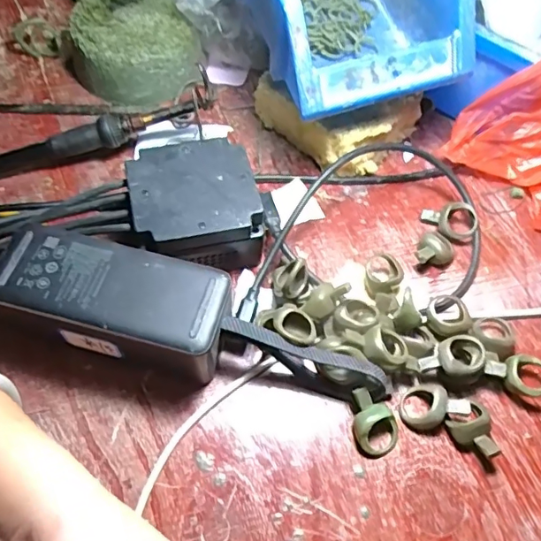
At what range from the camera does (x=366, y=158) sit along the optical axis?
1.269 ft

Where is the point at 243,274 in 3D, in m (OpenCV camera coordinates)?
(-0.017, 0.003, 0.330)

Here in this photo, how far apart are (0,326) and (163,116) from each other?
18.3cm

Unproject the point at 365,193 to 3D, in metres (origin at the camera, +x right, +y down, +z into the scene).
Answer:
(0.071, -0.058, 0.390)

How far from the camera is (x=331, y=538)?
0.260 meters

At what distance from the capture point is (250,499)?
0.881 ft

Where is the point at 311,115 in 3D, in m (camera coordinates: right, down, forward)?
(0.026, -0.098, 0.332)

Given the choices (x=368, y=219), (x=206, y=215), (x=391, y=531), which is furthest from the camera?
(x=368, y=219)

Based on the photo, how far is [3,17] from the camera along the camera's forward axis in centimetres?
46.6

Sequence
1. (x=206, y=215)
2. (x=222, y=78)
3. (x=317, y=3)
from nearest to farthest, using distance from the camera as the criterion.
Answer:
(x=206, y=215), (x=317, y=3), (x=222, y=78)

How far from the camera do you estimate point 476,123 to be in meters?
0.386

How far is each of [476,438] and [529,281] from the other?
128 millimetres

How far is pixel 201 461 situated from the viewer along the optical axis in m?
0.278

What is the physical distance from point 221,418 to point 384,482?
97 mm

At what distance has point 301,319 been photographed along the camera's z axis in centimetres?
29.8

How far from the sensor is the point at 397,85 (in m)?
0.342

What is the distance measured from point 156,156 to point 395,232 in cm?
17.4

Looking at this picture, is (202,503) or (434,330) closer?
(202,503)

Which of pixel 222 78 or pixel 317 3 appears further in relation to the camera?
pixel 222 78

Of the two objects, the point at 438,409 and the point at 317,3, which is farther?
the point at 317,3

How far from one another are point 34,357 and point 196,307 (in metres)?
0.114

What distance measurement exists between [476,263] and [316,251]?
109 millimetres

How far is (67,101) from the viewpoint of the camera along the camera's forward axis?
1.359 feet
